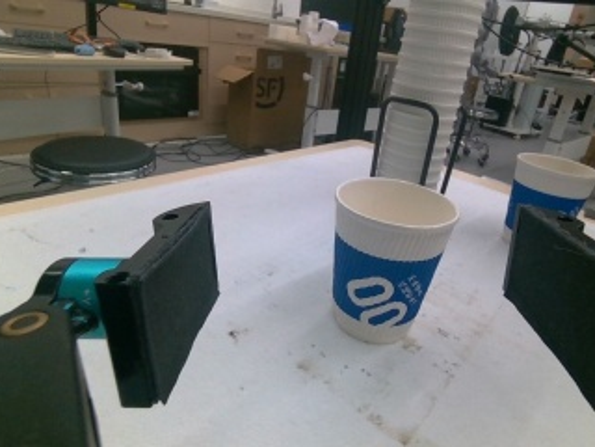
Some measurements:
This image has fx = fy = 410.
What does the cup @ column 378, row 311 measure across in centimeters?
=> From the image, the width of the cup @ column 378, row 311 is estimated at 6.2 centimetres.
wondering how long the cup @ column 378, row 311 is
Use centimeters.
=> Along its longest axis, the cup @ column 378, row 311 measures 10.9 centimetres.
